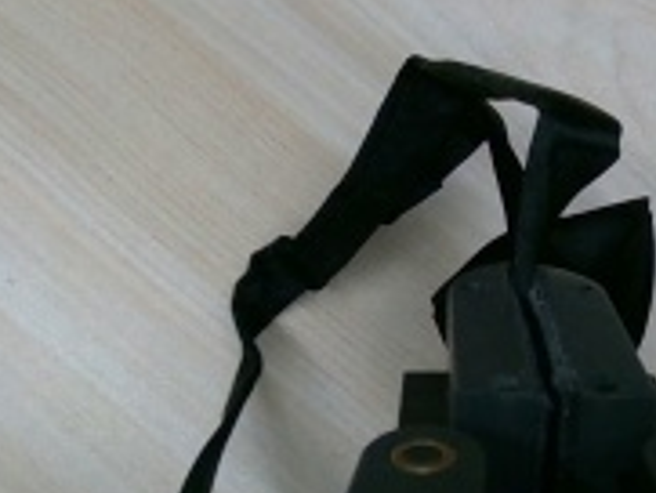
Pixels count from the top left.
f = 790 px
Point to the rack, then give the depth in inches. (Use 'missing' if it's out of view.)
missing
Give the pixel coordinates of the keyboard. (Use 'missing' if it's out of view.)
missing
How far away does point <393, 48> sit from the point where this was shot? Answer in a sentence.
Its depth is about 7.8 in.
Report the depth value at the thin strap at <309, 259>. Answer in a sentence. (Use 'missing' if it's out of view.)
The camera is 7.5 in from the thin strap at <309, 259>.
